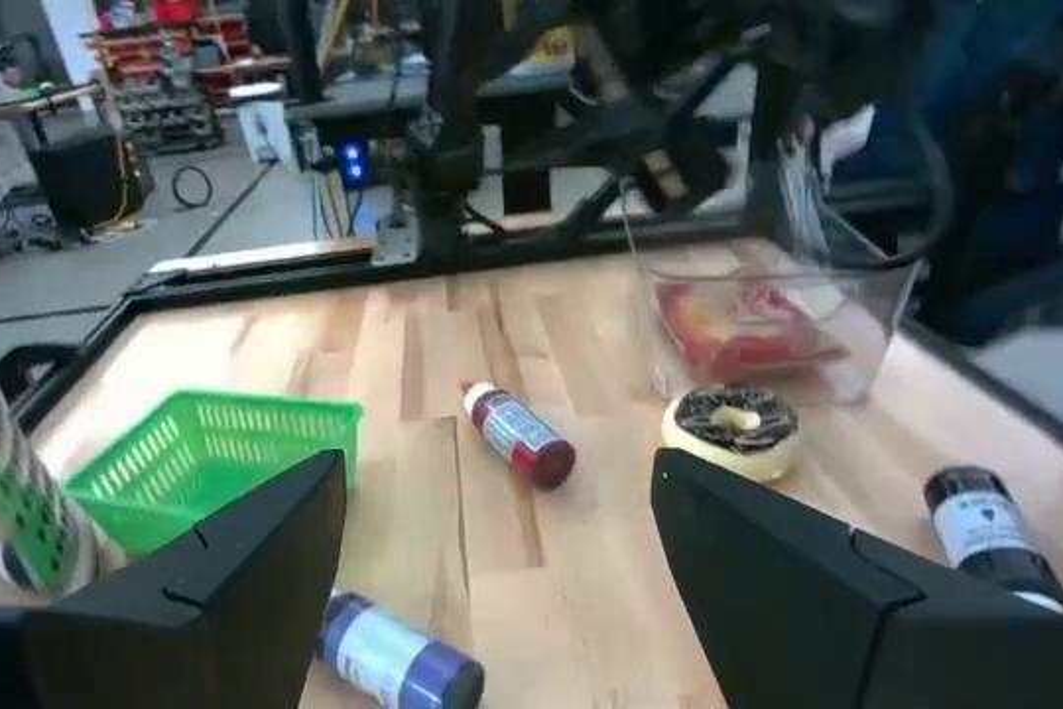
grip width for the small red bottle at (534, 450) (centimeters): 3
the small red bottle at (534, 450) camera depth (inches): 15
